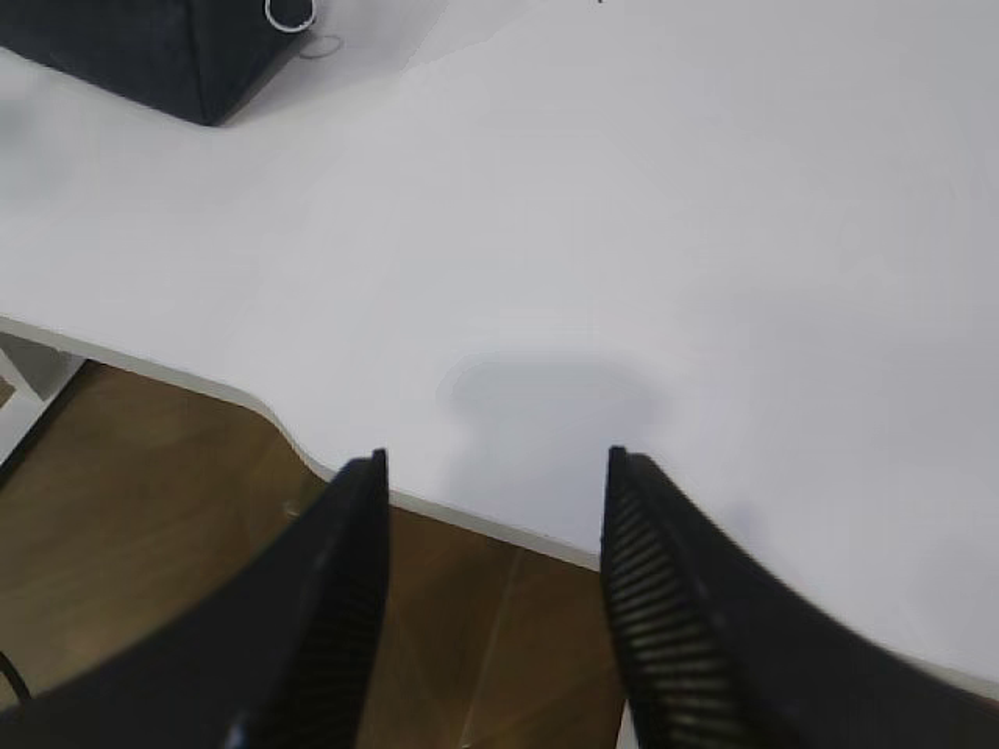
Query: Tell me whether the jaws would still fall short of the lunch bag at (158, 55) once pushed 0.61m along their axis. Reply YES or NO.
Result: NO
Query: lateral delta fingertips to the lunch bag at (158, 55)
Result: left 0.183m
Query: vertical offset, wrist-cam image, gripper line to the lunch bag at (158, 55)
Result: up 0.042m
